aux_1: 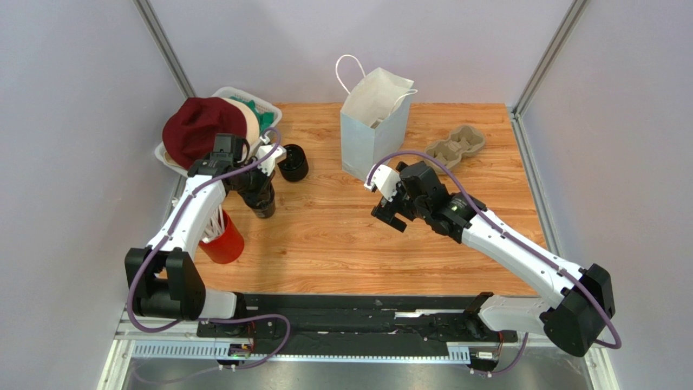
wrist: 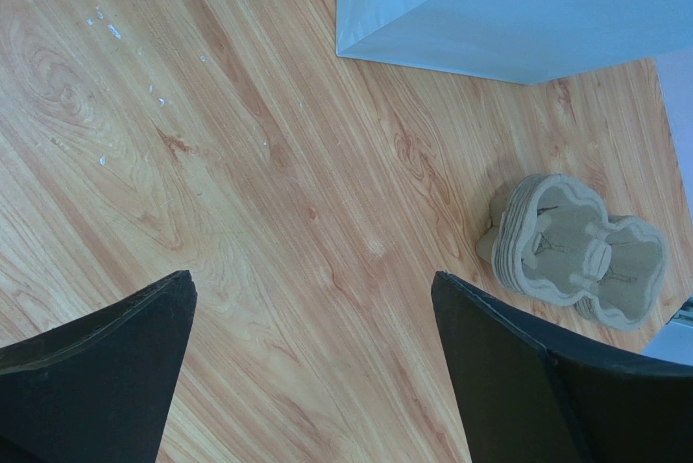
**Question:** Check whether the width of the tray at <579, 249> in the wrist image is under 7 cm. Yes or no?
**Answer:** no

